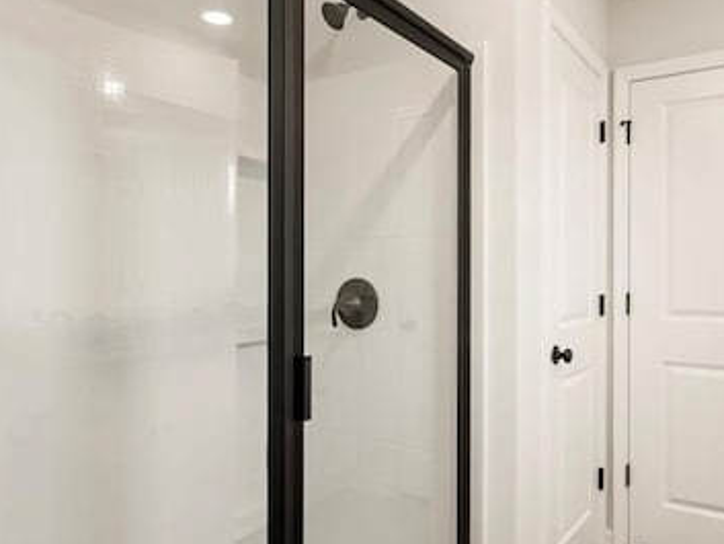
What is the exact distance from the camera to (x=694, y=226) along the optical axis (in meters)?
2.25

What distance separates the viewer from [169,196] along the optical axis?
63.1 inches

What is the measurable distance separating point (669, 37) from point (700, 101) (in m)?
0.31

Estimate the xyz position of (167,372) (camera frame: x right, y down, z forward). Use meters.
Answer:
(-0.50, 0.27, 1.63)

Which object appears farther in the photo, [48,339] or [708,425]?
[708,425]

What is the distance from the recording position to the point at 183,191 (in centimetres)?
161

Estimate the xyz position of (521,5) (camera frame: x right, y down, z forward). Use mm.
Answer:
(484, -793, 1765)

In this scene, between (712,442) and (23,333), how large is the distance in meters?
2.33

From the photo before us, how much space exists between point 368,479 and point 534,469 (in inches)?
22.7

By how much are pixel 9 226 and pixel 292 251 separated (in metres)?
0.63

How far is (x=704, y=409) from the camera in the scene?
221 centimetres

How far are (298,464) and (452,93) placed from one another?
3.80ft

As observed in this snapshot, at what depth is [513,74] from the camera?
1.76 m

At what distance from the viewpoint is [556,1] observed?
6.58 ft

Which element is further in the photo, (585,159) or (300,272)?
(585,159)

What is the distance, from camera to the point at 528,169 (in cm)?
180

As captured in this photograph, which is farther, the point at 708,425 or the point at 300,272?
the point at 708,425

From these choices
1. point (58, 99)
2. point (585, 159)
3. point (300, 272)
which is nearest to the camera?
point (300, 272)

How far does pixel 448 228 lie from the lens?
5.84 ft

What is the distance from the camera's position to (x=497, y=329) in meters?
1.77

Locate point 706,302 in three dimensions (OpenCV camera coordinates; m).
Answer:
(1.38, 0.12, 2.22)

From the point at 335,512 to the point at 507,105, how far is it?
1237 millimetres

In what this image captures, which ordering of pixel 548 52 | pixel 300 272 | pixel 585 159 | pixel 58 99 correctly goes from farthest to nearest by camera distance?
pixel 585 159, pixel 548 52, pixel 58 99, pixel 300 272
